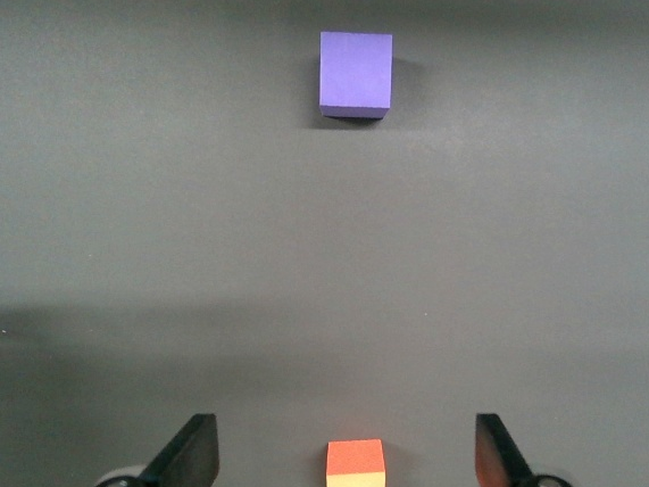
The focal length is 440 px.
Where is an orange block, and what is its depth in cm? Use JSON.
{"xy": [356, 485], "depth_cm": 44.8}
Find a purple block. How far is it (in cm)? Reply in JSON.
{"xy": [356, 73], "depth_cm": 37.7}
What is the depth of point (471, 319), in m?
0.484
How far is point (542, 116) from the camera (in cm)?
44.8
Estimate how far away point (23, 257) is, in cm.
44.8
